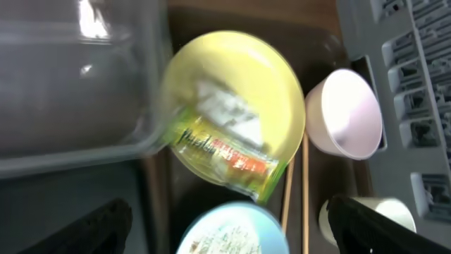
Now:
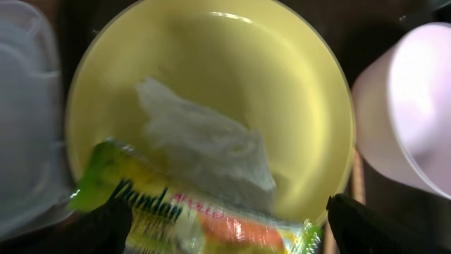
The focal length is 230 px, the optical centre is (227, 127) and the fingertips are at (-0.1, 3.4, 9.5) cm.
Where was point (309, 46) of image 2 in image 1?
[284, 72]
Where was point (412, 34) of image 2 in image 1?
[334, 73]
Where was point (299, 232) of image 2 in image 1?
[275, 165]
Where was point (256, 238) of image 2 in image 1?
[253, 168]
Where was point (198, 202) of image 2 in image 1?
[225, 146]
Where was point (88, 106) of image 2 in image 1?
[176, 86]
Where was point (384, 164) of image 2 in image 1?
[320, 143]
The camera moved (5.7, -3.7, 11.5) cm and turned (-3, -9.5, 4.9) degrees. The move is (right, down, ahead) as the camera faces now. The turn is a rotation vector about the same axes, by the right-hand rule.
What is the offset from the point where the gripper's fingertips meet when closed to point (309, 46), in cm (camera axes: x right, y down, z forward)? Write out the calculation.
Match in image 1: (284, 72)
Lens distortion: small
With the camera's turn undone = (284, 72) rotated by (3, 9.5, -4.9) degrees = (322, 49)
Shift in x = 322 - 309 = 13 px
Pixels from centre = 322 - 227 = 95 px
Depth = (focal length · move right - pixels from centre · move ahead) / shift = (230 · 5.7 - 95 · 11.5) / 13 = (1311 - 1092.5) / 13 = 218.5 / 13 = 16.8 cm
Right of the camera = (x - centre x) · depth / focal length = (309 - 227) · 16.8 / 230 = 6.0 cm
Down from the camera = (y - centre y) · depth / focal length = (46 - 127) · 16.8 / 230 = -5.9 cm
Offset = (right, down, depth) - fingertips = (6.0, -5.9, 16.8) - (-0.1, 3.4, 9.5) = (6.1, -9.3, 7.3) cm
Between the fingers? no
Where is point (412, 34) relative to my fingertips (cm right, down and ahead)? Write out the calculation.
Match in image 1: (334, 73)
Lens distortion: small
With the camera's turn undone = (334, 73) rotated by (3, 9.5, -4.9) degrees = (381, 42)
Shift in x = 381 - 412 = -31 px
Pixels from centre = 381 - 227 = 154 px
Depth = (focal length · move right - pixels from centre · move ahead) / shift = (230 · 5.7 - 154 · 11.5) / (-31) = (1311 - 1771) / (-31) = -460 / (-31) = 14.8 cm
Right of the camera ≈ 12.1 cm
Down from the camera ≈ -6.1 cm
Offset = (right, down, depth) - fingertips = (12.1, -6.1, 14.8) - (-0.1, 3.4, 9.5) = (12.2, -9.5, 5.3) cm
Between the fingers? no
